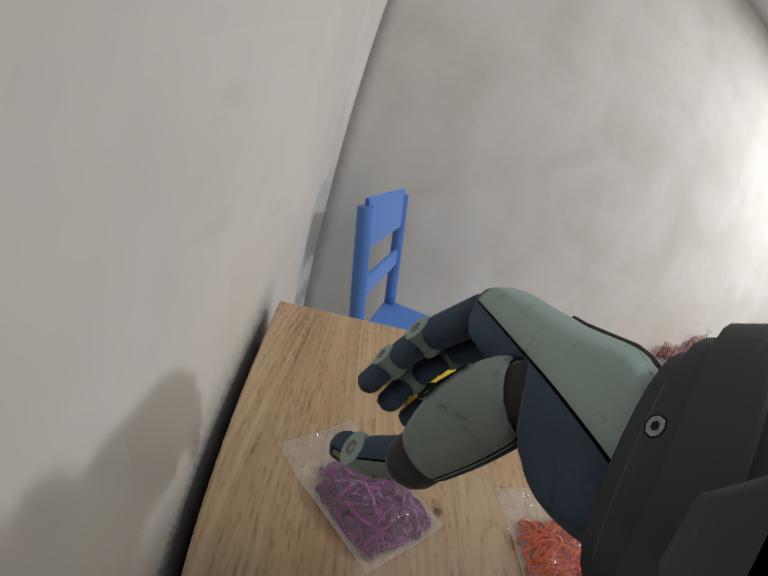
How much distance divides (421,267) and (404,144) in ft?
1.425

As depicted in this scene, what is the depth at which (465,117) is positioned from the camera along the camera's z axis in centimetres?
101.4

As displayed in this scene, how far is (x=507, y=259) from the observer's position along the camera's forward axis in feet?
4.067

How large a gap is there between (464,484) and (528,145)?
1.131 m

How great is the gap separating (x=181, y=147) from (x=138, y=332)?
0.212ft

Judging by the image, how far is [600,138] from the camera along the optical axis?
1.042 metres

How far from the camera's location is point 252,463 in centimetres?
19.9

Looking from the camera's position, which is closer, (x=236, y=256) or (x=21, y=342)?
(x=21, y=342)

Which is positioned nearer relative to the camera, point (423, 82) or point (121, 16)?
point (121, 16)

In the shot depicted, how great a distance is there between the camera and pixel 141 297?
0.317 feet

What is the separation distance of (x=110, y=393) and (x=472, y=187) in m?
1.166

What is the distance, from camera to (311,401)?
10.59 inches

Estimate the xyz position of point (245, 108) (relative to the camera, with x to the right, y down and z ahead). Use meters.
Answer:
(-0.067, -0.087, 0.144)

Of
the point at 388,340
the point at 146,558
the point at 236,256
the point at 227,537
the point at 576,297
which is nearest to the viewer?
the point at 146,558

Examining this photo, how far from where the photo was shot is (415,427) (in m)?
0.086

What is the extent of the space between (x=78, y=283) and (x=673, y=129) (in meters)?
1.747

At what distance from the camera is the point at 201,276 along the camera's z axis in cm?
15.3

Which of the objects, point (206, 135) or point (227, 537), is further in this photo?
point (227, 537)

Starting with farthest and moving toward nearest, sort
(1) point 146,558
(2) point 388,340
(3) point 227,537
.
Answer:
(2) point 388,340 → (3) point 227,537 → (1) point 146,558

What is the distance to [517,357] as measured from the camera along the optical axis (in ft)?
0.266

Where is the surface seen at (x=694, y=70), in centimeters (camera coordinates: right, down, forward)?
(137.2, -96.1, 87.9)

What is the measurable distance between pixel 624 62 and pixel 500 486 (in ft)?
4.810

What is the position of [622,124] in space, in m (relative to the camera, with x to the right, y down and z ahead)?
(0.914, -0.627, 1.014)
